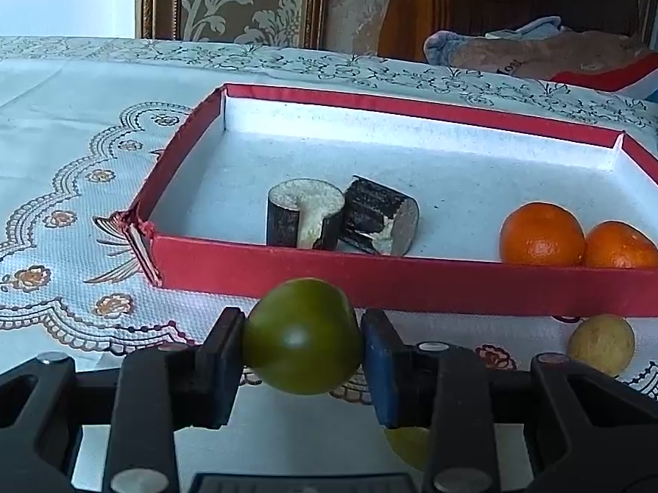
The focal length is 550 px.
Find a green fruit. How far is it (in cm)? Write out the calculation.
Location: (302, 338)
Endpoints: (302, 278), (302, 394)
Size in pixels = 394 - 278 = 116 px
Physical size ≈ 3.1 cm
Distance from the camera = focal length * physical size / size in pixels = 550 * 3.1 / 116 = 14.7 cm
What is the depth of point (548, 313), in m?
0.232
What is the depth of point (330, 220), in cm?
23.9
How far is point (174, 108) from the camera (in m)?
0.443
